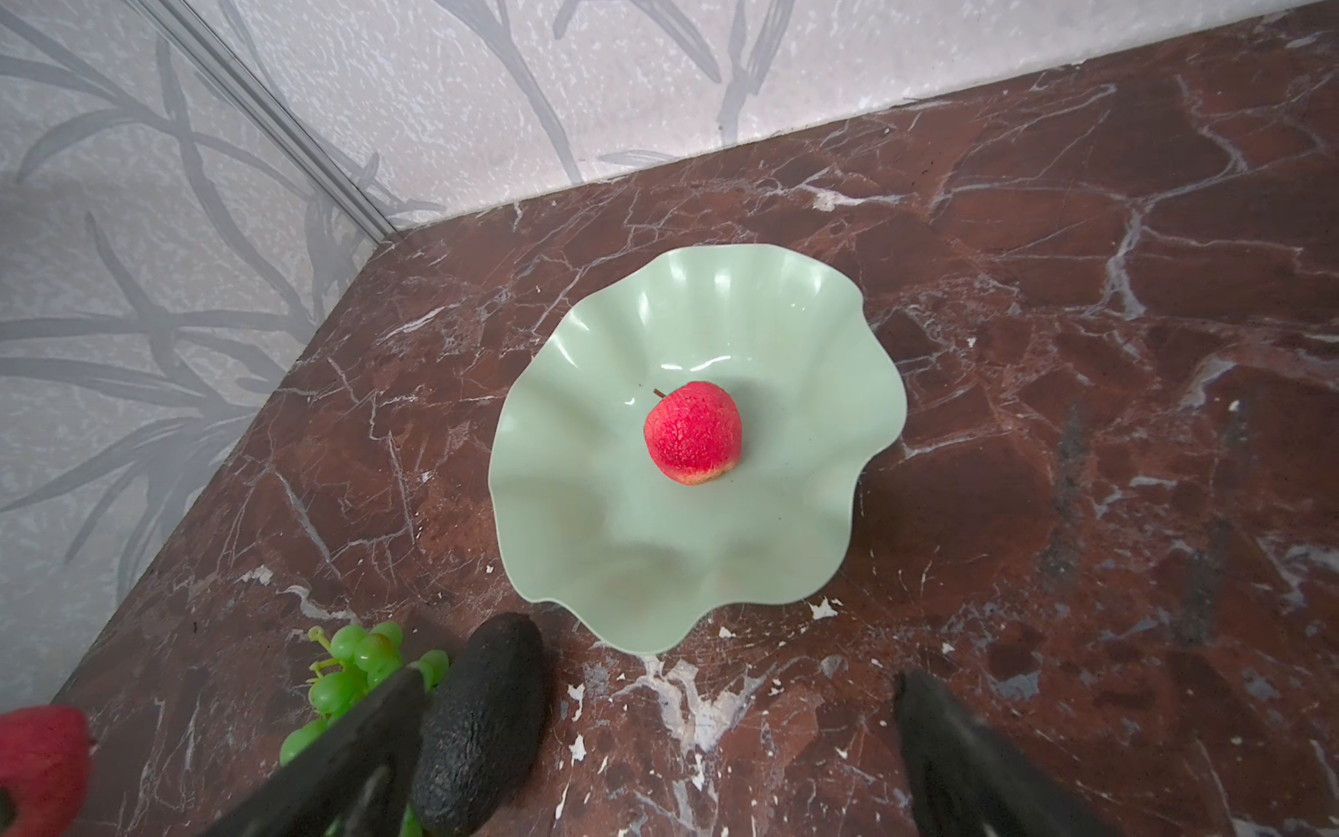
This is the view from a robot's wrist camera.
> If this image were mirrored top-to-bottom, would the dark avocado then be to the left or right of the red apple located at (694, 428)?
left
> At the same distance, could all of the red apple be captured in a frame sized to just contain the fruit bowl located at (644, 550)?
yes
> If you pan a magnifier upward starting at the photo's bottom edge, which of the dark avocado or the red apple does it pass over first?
the dark avocado
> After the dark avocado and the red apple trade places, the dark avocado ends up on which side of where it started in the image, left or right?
right
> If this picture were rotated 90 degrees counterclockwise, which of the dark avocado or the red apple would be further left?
the red apple
